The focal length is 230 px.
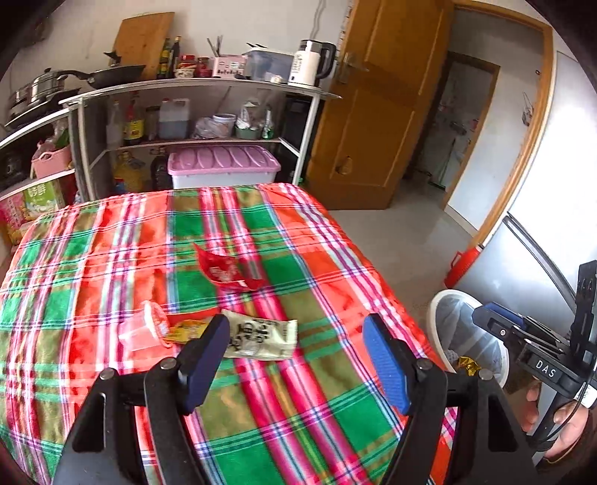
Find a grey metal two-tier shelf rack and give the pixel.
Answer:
(193, 87)

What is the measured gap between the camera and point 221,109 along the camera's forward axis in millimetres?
1044

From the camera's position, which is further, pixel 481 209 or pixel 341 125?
pixel 481 209

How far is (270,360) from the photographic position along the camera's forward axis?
0.192 metres

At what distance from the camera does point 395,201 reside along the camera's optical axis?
191.7 centimetres

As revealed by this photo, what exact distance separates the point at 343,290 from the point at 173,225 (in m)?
0.244

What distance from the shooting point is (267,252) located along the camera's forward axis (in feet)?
0.969

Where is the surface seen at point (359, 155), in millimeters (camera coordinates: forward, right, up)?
(1248, 388, 607)

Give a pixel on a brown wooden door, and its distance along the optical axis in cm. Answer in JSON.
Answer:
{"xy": [377, 112], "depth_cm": 106.4}

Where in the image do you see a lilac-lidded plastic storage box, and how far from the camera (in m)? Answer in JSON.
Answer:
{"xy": [222, 166], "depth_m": 0.928}

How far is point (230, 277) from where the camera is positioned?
235 millimetres

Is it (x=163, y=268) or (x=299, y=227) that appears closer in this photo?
(x=163, y=268)

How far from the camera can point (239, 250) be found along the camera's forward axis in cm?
28.8

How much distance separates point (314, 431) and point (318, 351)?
79 mm

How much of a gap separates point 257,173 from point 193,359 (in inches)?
40.23

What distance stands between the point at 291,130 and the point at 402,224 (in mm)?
1072

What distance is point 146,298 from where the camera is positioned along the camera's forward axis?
0.201 m

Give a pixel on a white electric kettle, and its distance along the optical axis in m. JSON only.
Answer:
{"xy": [310, 63], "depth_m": 0.678}

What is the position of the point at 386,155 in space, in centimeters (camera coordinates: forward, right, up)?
(131.5, 59.6, 66.6)

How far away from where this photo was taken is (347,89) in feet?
3.006

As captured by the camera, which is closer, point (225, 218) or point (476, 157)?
point (225, 218)

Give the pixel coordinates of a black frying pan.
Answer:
[111,70]
